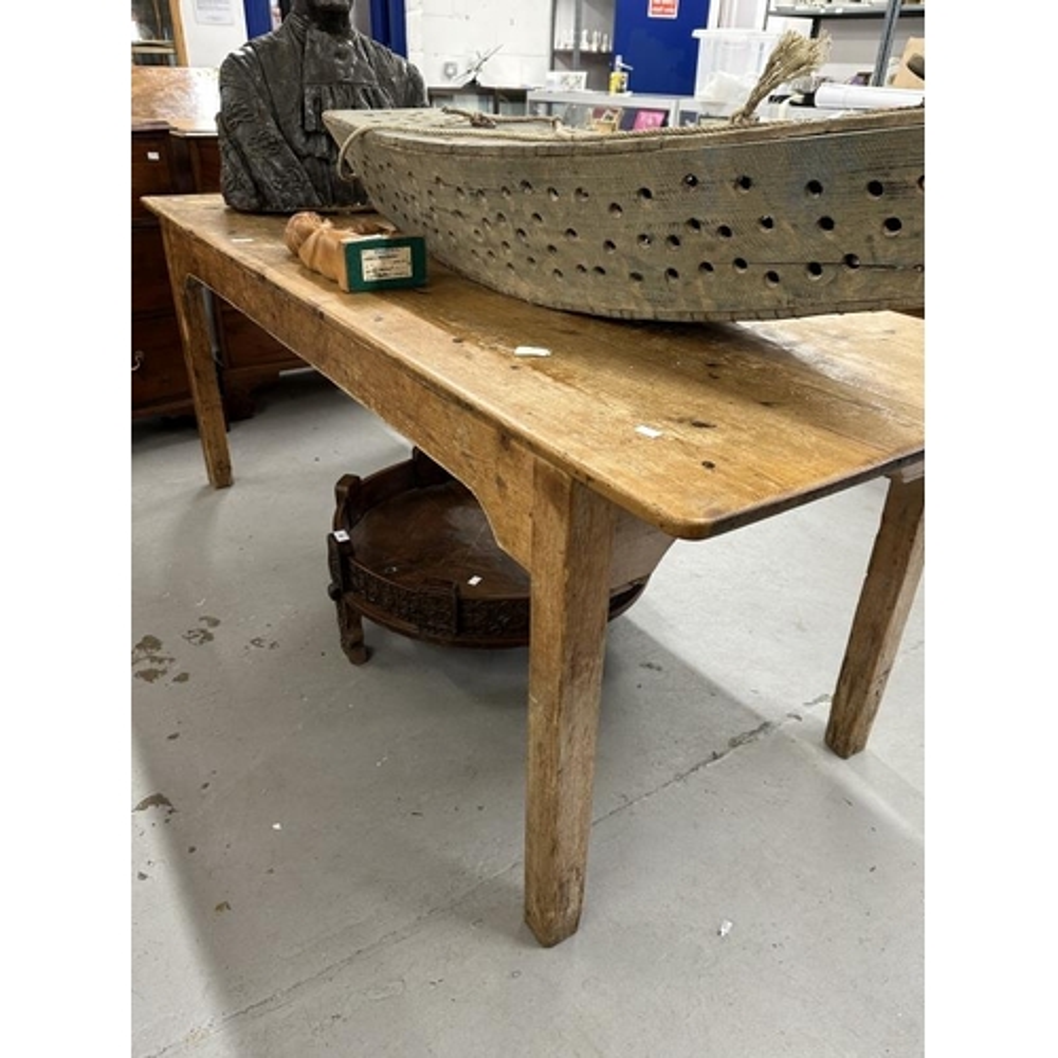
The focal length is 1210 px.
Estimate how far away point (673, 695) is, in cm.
250.4
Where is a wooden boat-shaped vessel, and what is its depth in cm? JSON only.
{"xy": [659, 210], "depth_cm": 166.4}
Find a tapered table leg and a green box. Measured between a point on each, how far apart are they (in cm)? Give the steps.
Tapered table leg: pixel (563, 697), depth: about 171.5 cm
Green box: pixel (384, 261), depth: about 206.6 cm
Gap in the image plane: about 75.8 cm
Depth gap = 206.6 - 171.5 = 35.1 cm
Distance = sqrt(gap in the image plane^2 + depth gap^2) = sqrt(75.8^2 + 35.1^2) = 83.5 cm
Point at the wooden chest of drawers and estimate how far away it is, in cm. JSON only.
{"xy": [153, 312], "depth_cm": 344.3}
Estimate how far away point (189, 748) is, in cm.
230.6
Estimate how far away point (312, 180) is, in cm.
270.9
